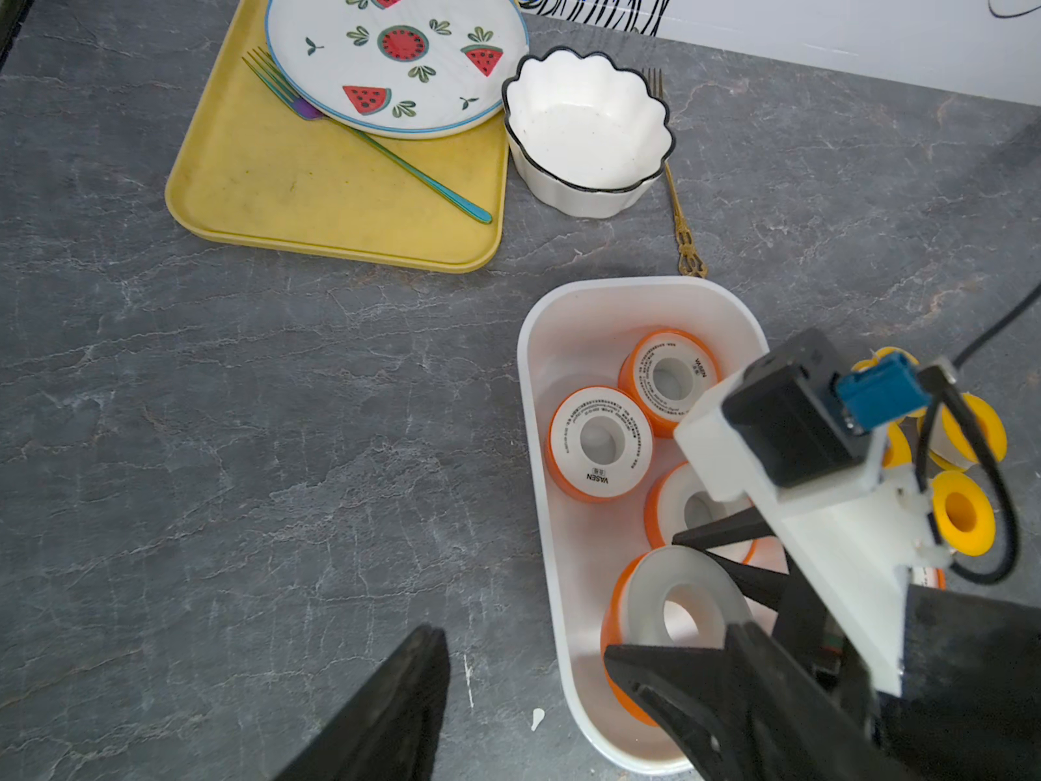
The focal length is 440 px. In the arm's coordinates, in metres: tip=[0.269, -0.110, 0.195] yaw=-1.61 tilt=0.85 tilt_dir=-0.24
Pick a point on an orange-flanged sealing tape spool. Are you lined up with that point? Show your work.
Orange-flanged sealing tape spool: at (668, 372)
Where the gripper would land if it went straight down: (517, 597)
Offset right in the image ~ 0.102 m
Offset up in the image ~ 0.143 m
Image right, in the arm's axes = (cos(yaw), sin(yaw)) = (cos(-1.61), sin(-1.61)) = (-0.039, -0.999)
Image up, in the arm's axes = (-sin(yaw), cos(yaw)) = (0.999, -0.039)
Move = offset right * image right + offset up * image up = 0.102 * (-0.039, -0.999) + 0.143 * (0.999, -0.039) = (0.139, -0.107) m
Target = tip + move = (0.269, -0.110) + (0.139, -0.107) = (0.408, -0.217) m
Distance to move = sqrt(0.139**2 + (-0.107)**2) = 0.175 m
Lined up (within 0.02 m)? 0.175 >= 0.02, so no
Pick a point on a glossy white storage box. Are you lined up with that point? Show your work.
Glossy white storage box: at (581, 332)
Where the gripper would land if it went straight down: (517, 597)
Offset right in the image ~ 0.036 m
Offset up in the image ~ 0.163 m
Image right, in the arm's axes = (cos(yaw), sin(yaw)) = (cos(-1.61), sin(-1.61)) = (-0.039, -0.999)
Image up, in the arm's axes = (-sin(yaw), cos(yaw)) = (0.999, -0.039)
Move = offset right * image right + offset up * image up = 0.036 * (-0.039, -0.999) + 0.163 * (0.999, -0.039) = (0.161, -0.042) m
Target = tip + move = (0.269, -0.110) + (0.161, -0.042) = (0.430, -0.152) m
Distance to move = sqrt(0.161**2 + (-0.042)**2) = 0.166 m
Lined up (within 0.02 m)? 0.166 >= 0.02, so no
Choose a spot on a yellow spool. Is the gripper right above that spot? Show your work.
Yellow spool: at (963, 508)
Where the gripper would land if it went straight down: (517, 597)
Offset right in the image ~ 0.335 m
Offset up in the image ~ 0.054 m
Image right, in the arm's axes = (cos(yaw), sin(yaw)) = (cos(-1.61), sin(-1.61)) = (-0.039, -0.999)
Image up, in the arm's axes = (-sin(yaw), cos(yaw)) = (0.999, -0.039)
Move = offset right * image right + offset up * image up = 0.335 * (-0.039, -0.999) + 0.054 * (0.999, -0.039) = (0.041, -0.337) m
Target = tip + move = (0.269, -0.110) + (0.041, -0.337) = (0.310, -0.447) m
Distance to move = sqrt(0.041**2 + (-0.337)**2) = 0.339 m
Lined up (within 0.02 m)? 0.339 >= 0.02, so no
